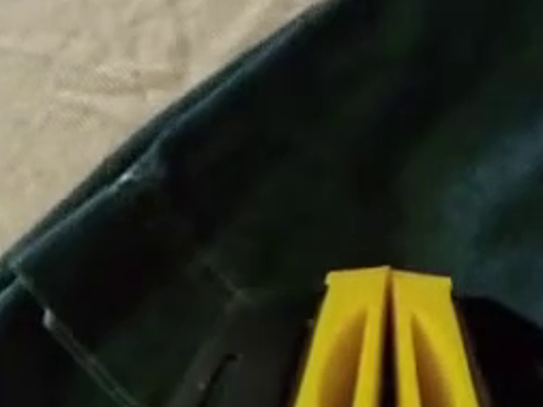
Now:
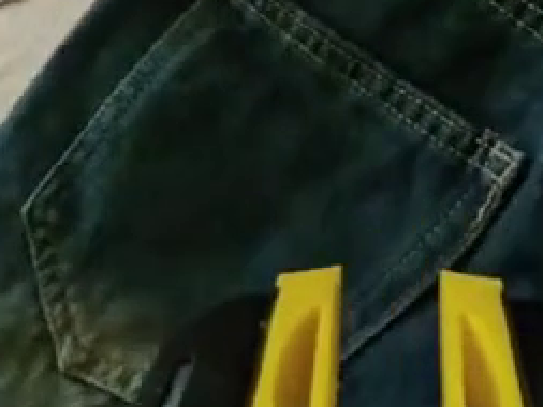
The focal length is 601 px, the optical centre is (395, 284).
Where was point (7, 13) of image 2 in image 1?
out of view
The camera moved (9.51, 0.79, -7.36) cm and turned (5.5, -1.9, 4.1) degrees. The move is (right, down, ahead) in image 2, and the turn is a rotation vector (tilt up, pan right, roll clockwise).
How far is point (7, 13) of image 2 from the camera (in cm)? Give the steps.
Same point in image 1: out of view, so can't triangulate
Estimated depth: about 32.1 cm
